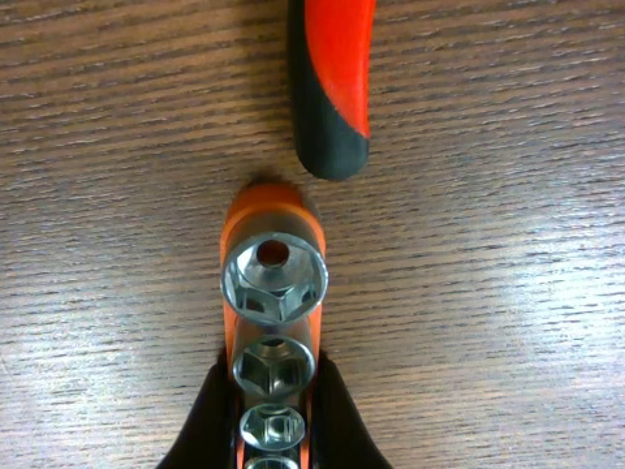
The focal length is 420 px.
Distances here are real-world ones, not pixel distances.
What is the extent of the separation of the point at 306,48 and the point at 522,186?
0.048 meters

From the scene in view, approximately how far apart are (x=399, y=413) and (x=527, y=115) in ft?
0.233

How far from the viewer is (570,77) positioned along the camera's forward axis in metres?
0.074

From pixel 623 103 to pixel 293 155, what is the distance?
0.057 metres

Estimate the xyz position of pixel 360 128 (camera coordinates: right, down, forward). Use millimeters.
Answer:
(7, -16, 66)

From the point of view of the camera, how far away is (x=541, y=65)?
7.3 centimetres

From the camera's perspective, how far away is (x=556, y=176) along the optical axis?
0.265 ft

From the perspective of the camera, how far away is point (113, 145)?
74mm

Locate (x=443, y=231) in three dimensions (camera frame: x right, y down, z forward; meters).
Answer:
(0.025, -0.001, 0.084)

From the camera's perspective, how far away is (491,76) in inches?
2.87

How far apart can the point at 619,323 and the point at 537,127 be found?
0.162 feet

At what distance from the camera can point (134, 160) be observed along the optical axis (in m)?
0.075

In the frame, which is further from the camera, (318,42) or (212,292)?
(212,292)

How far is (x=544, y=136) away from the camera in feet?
0.255

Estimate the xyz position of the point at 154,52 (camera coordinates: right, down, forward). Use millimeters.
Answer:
(-26, -30, 68)

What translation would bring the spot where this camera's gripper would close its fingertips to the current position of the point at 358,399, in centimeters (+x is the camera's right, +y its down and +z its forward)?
(2.0, 0.5, 0.6)

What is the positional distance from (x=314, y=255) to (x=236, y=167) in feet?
0.075

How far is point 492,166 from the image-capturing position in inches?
3.13

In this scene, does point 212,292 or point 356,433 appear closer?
point 356,433

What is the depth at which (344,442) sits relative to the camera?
0.061 meters

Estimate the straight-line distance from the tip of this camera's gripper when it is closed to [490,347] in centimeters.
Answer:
4.9

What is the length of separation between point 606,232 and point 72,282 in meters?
0.107

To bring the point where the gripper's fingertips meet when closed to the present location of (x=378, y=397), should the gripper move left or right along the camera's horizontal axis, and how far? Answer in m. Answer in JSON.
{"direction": "right", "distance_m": 0.024}
